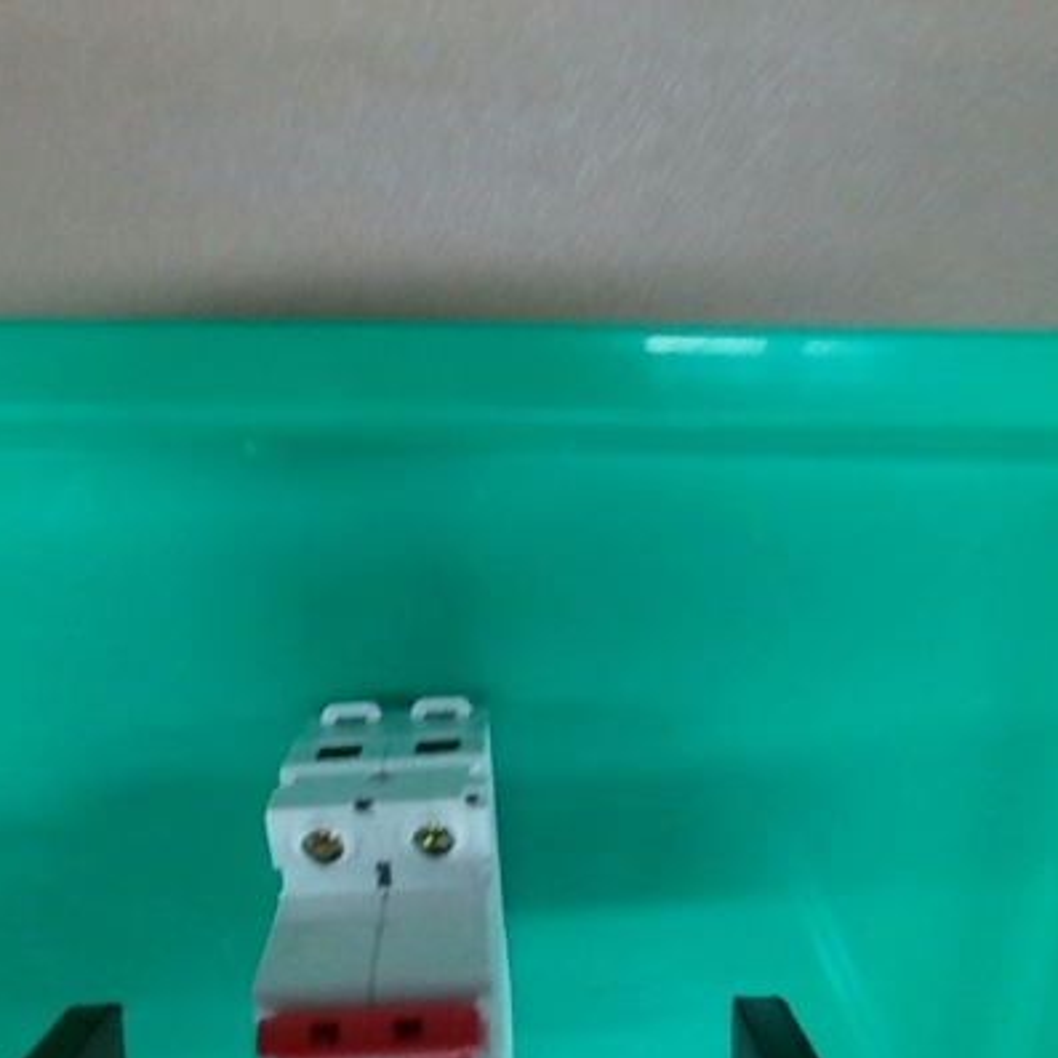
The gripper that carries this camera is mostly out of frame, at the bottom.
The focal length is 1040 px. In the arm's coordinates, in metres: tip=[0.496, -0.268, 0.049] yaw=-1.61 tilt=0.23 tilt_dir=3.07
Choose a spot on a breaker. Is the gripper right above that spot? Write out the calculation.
Breaker: at (379, 987)
Going straight down, the gripper lands at: (428, 1019)
Gap right in the image ≈ -0.007 m
Gap up in the image ≈ 0.013 m
Image right, in the arm's axes = (cos(yaw), sin(yaw)) = (cos(-1.61), sin(-1.61)) = (-0.039, -0.999)
Image up, in the arm's axes = (-sin(yaw), cos(yaw)) = (0.999, -0.039)
Move = gap right × image right + gap up × image up = -0.007 × (-0.039, -0.999) + 0.013 × (0.999, -0.039) = (0.013, 0.006) m
Goal = tip + move = (0.496, -0.268) + (0.013, 0.006) = (0.509, -0.262) m
Length of the move = √(0.013² + 0.006²) = 0.014 m
Lined up (within 0.02 m)? 0.014 < 0.02, so yes
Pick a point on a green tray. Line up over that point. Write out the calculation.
Green tray: at (902, 659)
Going straight down, the gripper lands at: (428, 1019)
Gap right in the image ≈ 0.089 m
Gap up in the image ≈ 0.041 m
Image right, in the arm's axes = (cos(yaw), sin(yaw)) = (cos(-1.61), sin(-1.61)) = (-0.039, -0.999)
Image up, in the arm's axes = (-sin(yaw), cos(yaw)) = (0.999, -0.039)
Move = gap right × image right + gap up × image up = 0.089 × (-0.039, -0.999) + 0.041 × (0.999, -0.039) = (0.037, -0.091) m
Goal = tip + move = (0.496, -0.268) + (0.037, -0.091) = (0.533, -0.359) m
Length of the move = √(0.037² + (-0.091)²) = 0.098 m
Lined up before the move (within 0.02 m)? 0.098 ≥ 0.02, so no
